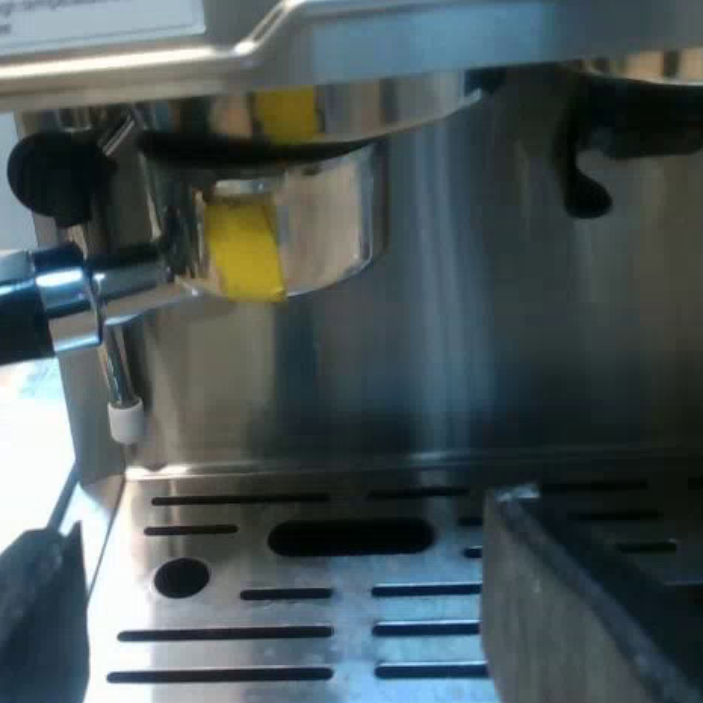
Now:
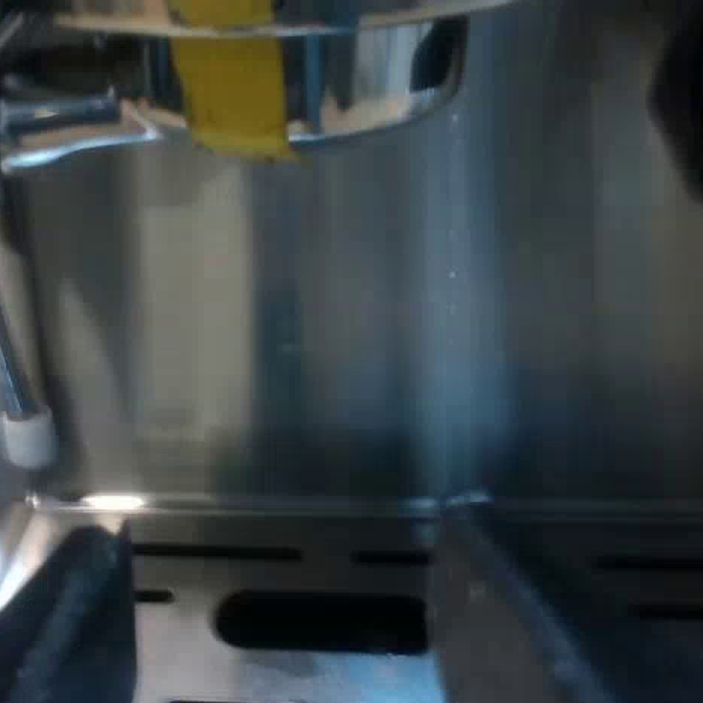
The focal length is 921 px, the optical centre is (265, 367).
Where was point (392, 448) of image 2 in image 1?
[392, 416]
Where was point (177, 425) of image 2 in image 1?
[233, 408]
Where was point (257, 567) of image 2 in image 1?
[298, 507]
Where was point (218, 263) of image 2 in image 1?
hidden
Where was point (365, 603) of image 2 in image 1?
[378, 525]
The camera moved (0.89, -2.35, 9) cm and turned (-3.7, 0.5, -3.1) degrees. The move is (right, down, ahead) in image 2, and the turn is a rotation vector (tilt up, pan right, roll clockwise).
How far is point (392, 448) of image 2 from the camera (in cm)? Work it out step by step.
Same point in image 1: (392, 416)
Lens distortion: small
With the camera's turn undone = (392, 416) rotated by (3.7, -0.5, 3.1) degrees = (382, 363)
Parallax in y = 363 − 448 = -85 px
Pixels from centre = 363 − 367 = -4 px
Depth = (focal length × move down − pixels from centre × move ahead) ÷ parallax = (921 × (-2.35) − (-4) × 9) ÷ (-85) = (-2164.35 − (-36)) ÷ (-85) = -2128.35 ÷ (-85) = 25.0 cm
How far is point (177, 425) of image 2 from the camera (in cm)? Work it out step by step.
Same point in image 1: (233, 408)
Lens distortion: small
With the camera's turn undone = (233, 408) rotated by (3.7, -0.5, 3.1) degrees = (224, 347)
Parallax in y = 347 − 425 = -78 px
Pixels from centre = 347 − 367 = -20 px
Depth = (focal length × move down − pixels from centre × move ahead) ÷ parallax = (921 × (-2.35) − (-20) × 9) ÷ (-78) = (-2164.35 − (-180)) ÷ (-78) = -1984.35 ÷ (-78) = 25.4 cm
